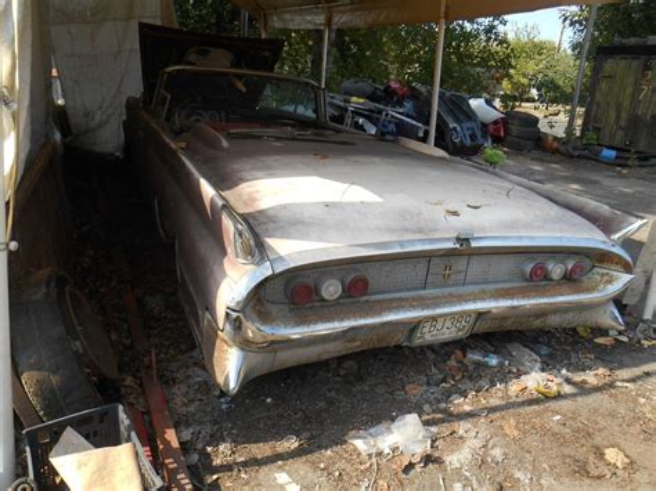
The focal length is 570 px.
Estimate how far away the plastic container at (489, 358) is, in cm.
342.6
